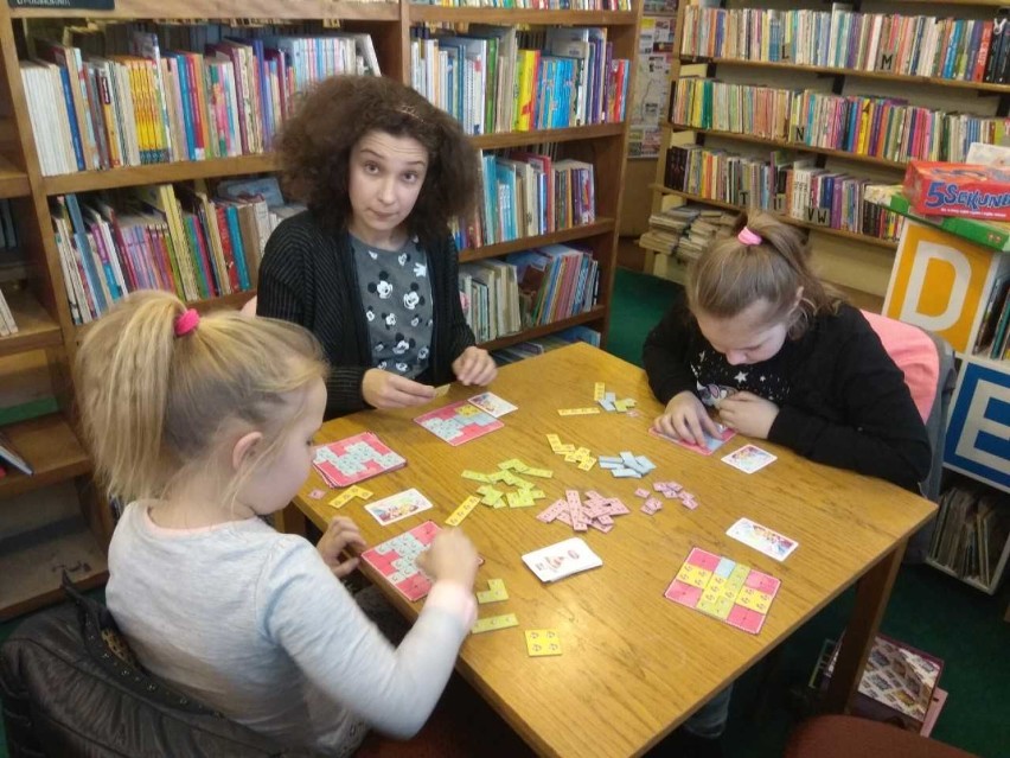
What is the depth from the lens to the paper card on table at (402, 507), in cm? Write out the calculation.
Opposite edges: (371, 516), (426, 497)
Physical size parallel to the image plane ≈ 10.3 cm
Size in the image = √((426 - 371)² + (516 - 497)²) = 58 px
Focal length ≈ 760 px
Distance from the camera = focal length · physical size / size in the image = 760 · 10.3 / 58 = 135.0 cm
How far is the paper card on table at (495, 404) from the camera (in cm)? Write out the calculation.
Opposite edges: (467, 401), (517, 410)
Physical size parallel to the image plane ≈ 11.4 cm
Size in the image = √((517 - 467)² + (410 - 401)²) = 51 px
Distance from the camera = focal length · physical size / size in the image = 760 · 11.4 / 51 = 169.9 cm
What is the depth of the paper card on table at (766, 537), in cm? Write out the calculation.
Opposite edges: (732, 524), (792, 553)
Physical size parallel to the image plane ≈ 11.5 cm
Size in the image = √((792 - 732)² + (553 - 524)²) = 67 px
Distance from the camera = focal length · physical size / size in the image = 760 · 11.5 / 67 = 130.4 cm
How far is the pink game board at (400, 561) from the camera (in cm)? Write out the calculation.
Opposite edges: (366, 563), (439, 527)
Physical size parallel to the image plane ≈ 13.0 cm
Size in the image = √((439 - 366)² + (563 - 527)²) = 81 px
Distance from the camera = focal length · physical size / size in the image = 760 · 13.0 / 81 = 122.0 cm
